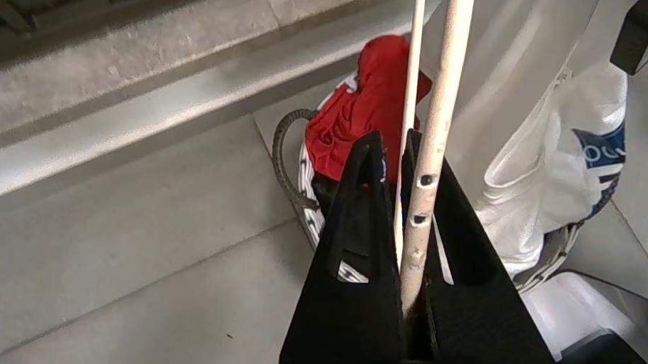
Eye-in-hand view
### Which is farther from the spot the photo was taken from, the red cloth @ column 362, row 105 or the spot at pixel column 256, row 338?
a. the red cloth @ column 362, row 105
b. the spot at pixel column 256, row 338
b

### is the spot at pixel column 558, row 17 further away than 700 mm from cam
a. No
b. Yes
a

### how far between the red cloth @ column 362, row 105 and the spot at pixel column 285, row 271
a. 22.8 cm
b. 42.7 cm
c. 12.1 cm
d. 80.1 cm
b

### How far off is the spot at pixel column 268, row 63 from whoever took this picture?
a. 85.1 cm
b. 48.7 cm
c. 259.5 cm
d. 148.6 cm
a

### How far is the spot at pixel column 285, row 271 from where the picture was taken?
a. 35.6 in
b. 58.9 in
a

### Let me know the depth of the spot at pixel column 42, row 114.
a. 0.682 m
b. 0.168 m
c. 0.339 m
a

